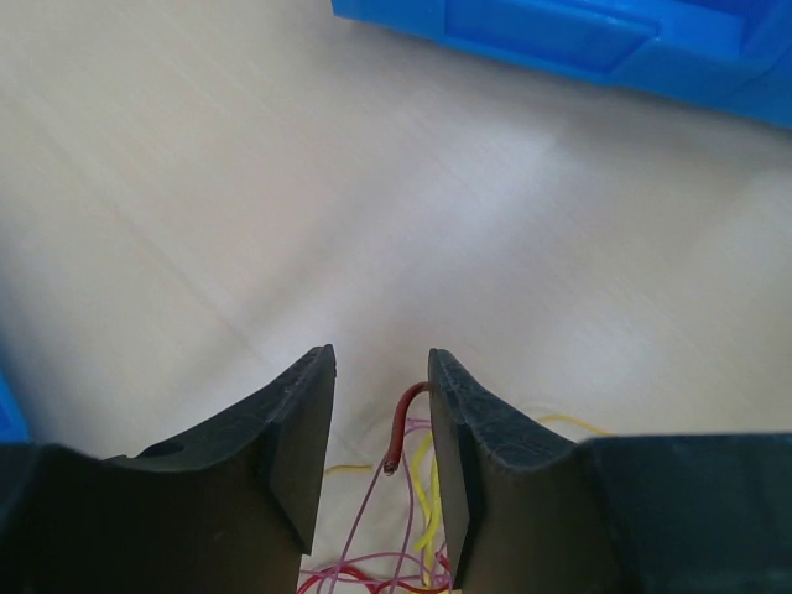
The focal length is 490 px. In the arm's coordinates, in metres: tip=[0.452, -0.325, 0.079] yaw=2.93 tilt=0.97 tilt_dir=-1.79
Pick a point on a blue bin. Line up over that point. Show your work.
Blue bin: pixel (719, 55)
Going straight down, the gripper lands at: (385, 353)
Gap right in the image ≈ 0.112 m
Gap up in the image ≈ 0.097 m
Image right, in the arm's axes = (cos(yaw), sin(yaw)) = (cos(2.93), sin(2.93)) = (-0.978, 0.210)
Image up, in the arm's axes = (-sin(yaw), cos(yaw)) = (-0.210, -0.978)
Move = gap right · image right + gap up · image up = 0.112 · (-0.978, 0.210) + 0.097 · (-0.210, -0.978) = (-0.130, -0.071) m
Goal = tip + move = (0.452, -0.325) + (-0.130, -0.071) = (0.322, -0.396) m
Length of the move = √((-0.130)² + (-0.071)²) = 0.148 m
Lined up to begin with (within 0.02 m)? 0.148 ≥ 0.02, so no
